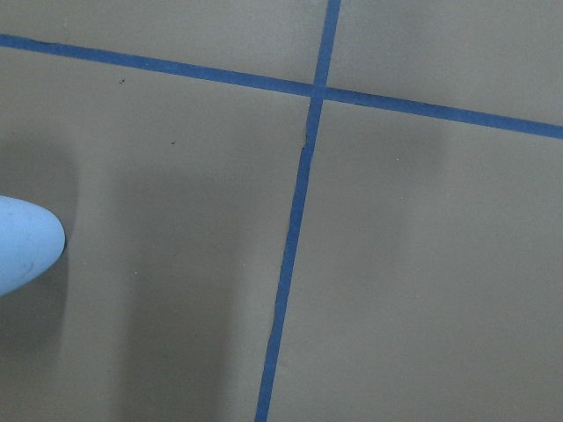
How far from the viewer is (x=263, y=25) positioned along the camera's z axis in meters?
0.33

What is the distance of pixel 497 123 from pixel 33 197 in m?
0.39

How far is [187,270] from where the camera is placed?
1.111 feet

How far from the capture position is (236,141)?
1.092 ft

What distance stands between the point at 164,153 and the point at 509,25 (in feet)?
0.97

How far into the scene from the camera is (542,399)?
33.6 centimetres

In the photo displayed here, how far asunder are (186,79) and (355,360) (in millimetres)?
270

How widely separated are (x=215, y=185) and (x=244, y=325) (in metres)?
0.12

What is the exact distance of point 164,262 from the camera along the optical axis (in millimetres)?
339

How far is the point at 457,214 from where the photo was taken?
331 mm

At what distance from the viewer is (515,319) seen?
0.33 metres

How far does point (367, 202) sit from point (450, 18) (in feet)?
0.53

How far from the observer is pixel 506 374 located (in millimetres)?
336

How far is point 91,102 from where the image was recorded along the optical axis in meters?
0.33

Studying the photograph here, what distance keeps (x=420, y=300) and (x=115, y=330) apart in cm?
25.5

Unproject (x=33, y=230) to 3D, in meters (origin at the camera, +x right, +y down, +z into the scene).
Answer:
(-0.177, 0.015, 0.289)

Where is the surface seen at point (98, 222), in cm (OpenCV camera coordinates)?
(-15.4, 1.1, 33.9)

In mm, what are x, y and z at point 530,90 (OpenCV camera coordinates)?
(199, -96, 326)
